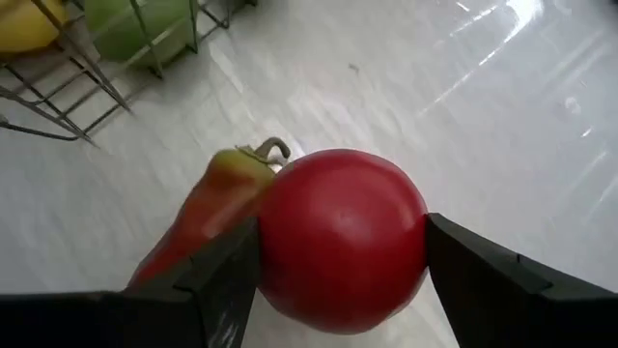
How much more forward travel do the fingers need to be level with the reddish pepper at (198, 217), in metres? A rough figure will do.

approximately 0.02 m

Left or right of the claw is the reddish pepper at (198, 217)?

left

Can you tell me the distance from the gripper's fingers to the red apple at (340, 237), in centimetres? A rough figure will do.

approximately 2 cm

